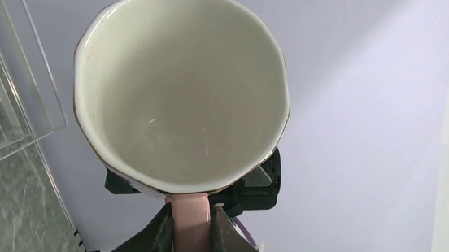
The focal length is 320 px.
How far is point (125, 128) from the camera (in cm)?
13.8
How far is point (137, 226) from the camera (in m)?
0.782
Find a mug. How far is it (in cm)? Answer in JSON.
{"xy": [181, 82], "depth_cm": 14.7}
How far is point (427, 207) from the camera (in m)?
0.799
